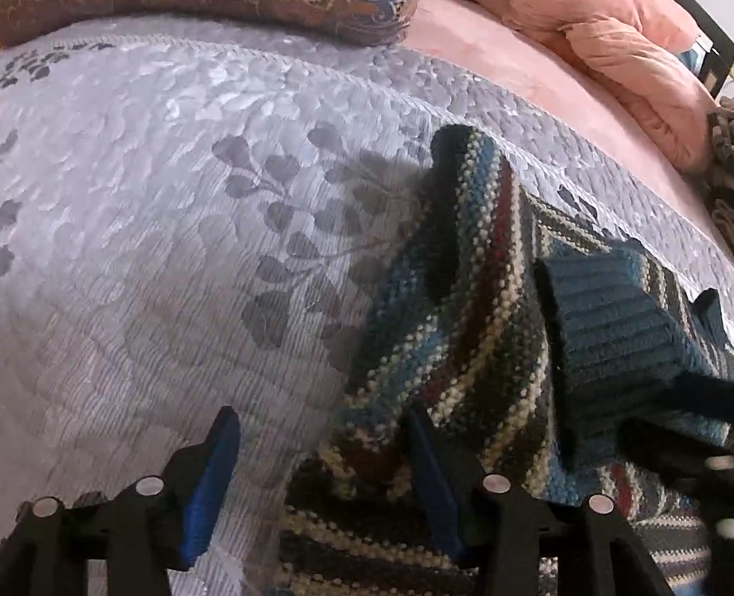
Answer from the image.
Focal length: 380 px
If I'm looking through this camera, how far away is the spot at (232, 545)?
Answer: It's 10.1 cm away.
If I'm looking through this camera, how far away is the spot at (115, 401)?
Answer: It's 11.3 cm away.
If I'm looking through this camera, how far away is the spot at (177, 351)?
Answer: It's 13.1 cm away.
